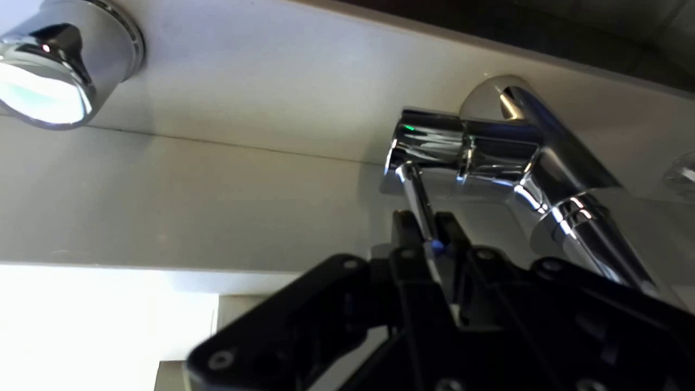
<question>i need the depth for the spot at x=80, y=147
(Unit: inches)</question>
<answer>8.5</answer>
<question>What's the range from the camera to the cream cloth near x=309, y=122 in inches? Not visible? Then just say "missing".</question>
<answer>missing</answer>
<question>How far is the spot at x=361, y=214 located from the spot at x=33, y=202 in inches?</question>
<answer>6.5</answer>
